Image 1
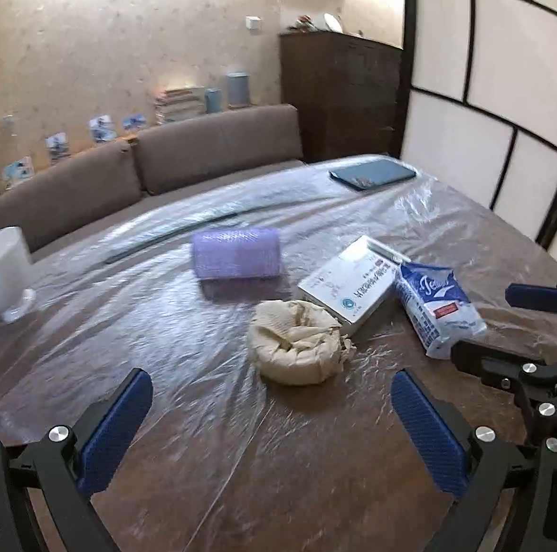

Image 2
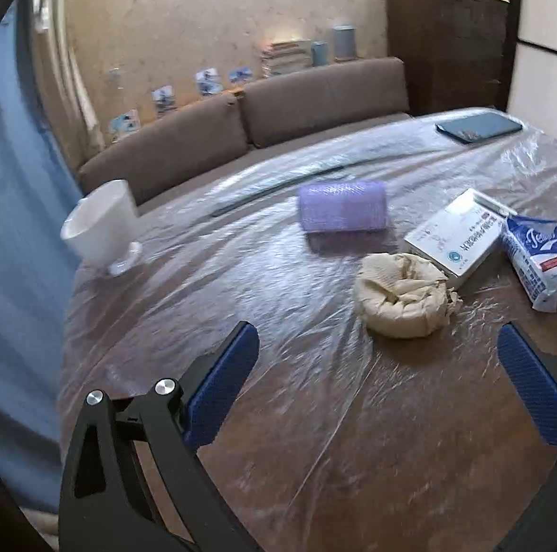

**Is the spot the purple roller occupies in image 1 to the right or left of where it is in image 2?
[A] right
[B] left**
B

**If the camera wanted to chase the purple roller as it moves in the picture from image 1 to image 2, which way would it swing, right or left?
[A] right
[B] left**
A

